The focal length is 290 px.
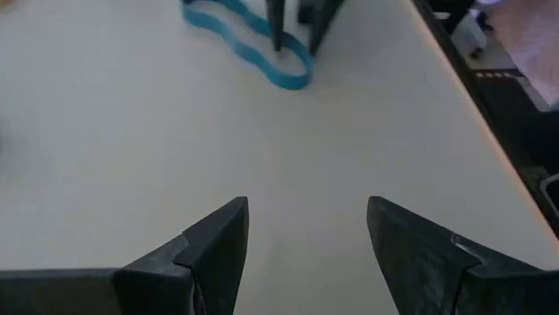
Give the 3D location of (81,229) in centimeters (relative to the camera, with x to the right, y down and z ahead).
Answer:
(-11.8, 4.3, 17.1)

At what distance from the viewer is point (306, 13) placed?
0.288m

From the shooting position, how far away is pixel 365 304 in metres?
0.169

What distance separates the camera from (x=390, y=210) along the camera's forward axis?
0.091 m

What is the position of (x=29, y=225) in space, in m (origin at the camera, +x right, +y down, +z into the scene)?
(-0.146, 0.040, 0.168)

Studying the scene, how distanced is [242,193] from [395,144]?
0.129 metres

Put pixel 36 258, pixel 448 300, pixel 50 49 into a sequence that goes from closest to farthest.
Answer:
1. pixel 448 300
2. pixel 36 258
3. pixel 50 49

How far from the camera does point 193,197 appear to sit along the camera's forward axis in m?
0.189

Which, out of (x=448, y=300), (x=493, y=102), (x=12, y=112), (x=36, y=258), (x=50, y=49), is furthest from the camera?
(x=493, y=102)

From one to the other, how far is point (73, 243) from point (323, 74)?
22.4 centimetres

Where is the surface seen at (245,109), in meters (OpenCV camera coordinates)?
(-0.027, -0.039, 0.232)

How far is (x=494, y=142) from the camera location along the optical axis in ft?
0.807

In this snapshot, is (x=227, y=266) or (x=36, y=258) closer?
(x=227, y=266)

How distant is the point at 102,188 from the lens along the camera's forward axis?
185 mm

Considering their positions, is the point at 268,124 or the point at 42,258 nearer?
the point at 42,258

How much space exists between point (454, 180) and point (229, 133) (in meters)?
0.176

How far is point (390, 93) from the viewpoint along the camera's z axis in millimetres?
261

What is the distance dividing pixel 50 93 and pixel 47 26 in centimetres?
8.0

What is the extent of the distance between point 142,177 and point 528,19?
85.16 inches

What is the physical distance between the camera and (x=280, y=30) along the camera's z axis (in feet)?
0.795

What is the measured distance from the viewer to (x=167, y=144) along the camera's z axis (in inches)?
8.17

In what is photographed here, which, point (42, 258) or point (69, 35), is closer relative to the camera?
point (42, 258)

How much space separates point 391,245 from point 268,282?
10.3 centimetres
